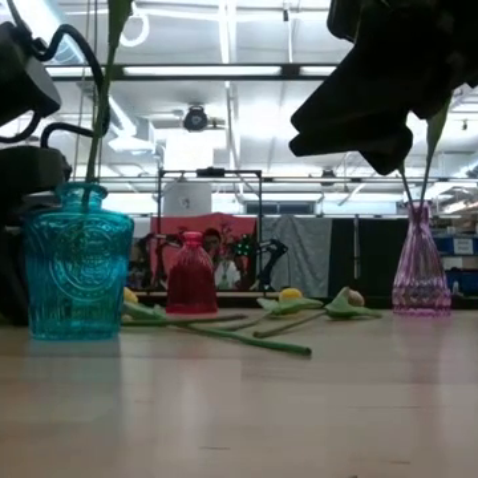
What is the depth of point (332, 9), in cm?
31.4
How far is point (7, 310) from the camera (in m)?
0.346
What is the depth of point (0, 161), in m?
0.323
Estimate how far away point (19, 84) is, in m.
0.335
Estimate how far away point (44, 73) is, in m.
0.369
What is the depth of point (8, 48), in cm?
32.7
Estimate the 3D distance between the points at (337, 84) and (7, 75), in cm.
24.9
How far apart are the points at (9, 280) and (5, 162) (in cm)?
9.3
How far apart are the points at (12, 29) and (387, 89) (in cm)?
30.1
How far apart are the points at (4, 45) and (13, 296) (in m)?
0.193
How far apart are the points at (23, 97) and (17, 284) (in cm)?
15.1
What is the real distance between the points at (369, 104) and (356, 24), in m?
0.097
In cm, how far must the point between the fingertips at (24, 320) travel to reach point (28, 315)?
0.5
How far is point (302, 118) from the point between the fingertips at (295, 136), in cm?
1.9
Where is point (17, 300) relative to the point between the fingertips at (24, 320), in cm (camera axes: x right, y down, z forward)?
-0.1, -1.7, -0.8
